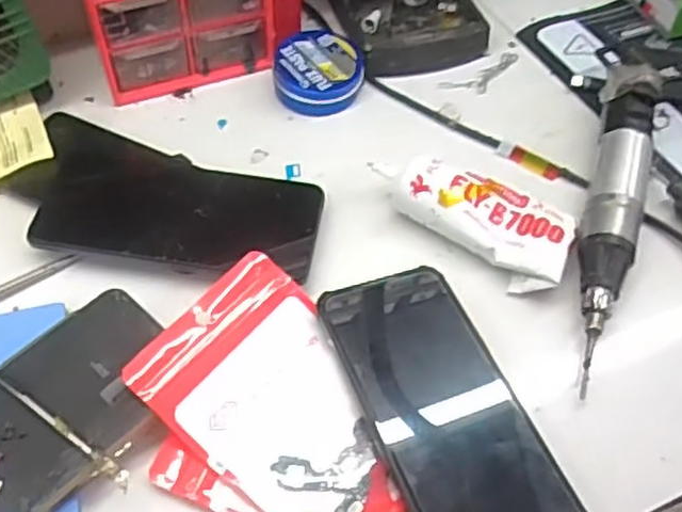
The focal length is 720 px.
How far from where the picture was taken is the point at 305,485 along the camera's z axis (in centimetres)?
34.1

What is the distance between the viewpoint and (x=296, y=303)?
1.308ft

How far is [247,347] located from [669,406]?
0.730 ft

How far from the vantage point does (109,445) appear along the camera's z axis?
33.9cm

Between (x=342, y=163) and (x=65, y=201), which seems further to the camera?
(x=342, y=163)

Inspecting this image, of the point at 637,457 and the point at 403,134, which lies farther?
the point at 403,134

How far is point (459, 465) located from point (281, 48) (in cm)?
31.8

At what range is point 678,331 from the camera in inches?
16.01

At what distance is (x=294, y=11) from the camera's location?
1.701 feet

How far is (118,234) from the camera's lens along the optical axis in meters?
0.425

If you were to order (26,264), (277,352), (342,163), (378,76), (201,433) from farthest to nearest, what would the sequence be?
1. (378,76)
2. (342,163)
3. (26,264)
4. (277,352)
5. (201,433)

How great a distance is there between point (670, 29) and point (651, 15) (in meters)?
0.028

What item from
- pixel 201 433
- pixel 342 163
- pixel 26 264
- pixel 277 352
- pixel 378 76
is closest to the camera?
pixel 201 433

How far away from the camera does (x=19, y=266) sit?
42.7 centimetres

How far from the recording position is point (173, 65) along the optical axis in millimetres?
527

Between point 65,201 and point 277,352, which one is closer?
point 277,352

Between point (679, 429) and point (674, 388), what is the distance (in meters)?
0.023

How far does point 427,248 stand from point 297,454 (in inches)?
6.06

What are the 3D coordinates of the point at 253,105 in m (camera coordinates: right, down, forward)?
(-0.064, -0.109, 0.519)

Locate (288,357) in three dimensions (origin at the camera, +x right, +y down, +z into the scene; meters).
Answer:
(-0.028, 0.055, 0.387)

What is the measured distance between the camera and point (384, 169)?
452 mm

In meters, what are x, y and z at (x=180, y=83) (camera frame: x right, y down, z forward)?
(-0.119, -0.128, 0.528)

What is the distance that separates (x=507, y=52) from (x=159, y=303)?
1.096 ft
